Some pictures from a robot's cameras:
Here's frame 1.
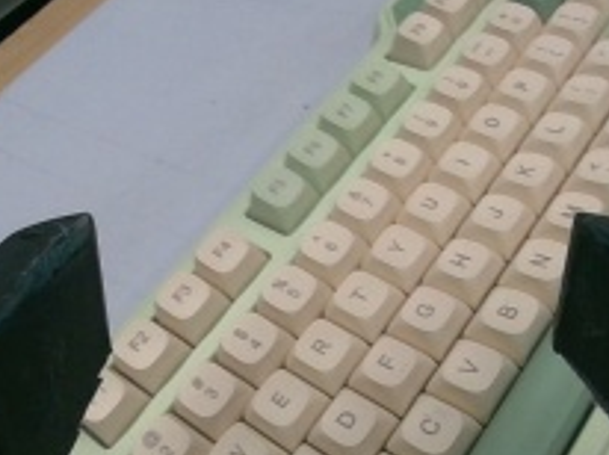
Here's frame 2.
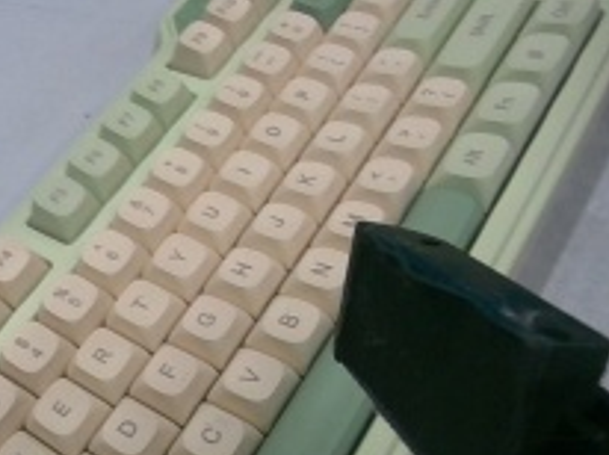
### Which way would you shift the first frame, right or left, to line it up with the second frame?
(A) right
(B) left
(B)

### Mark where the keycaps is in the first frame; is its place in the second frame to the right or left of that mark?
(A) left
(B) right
(A)

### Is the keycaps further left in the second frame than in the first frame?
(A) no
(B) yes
(B)

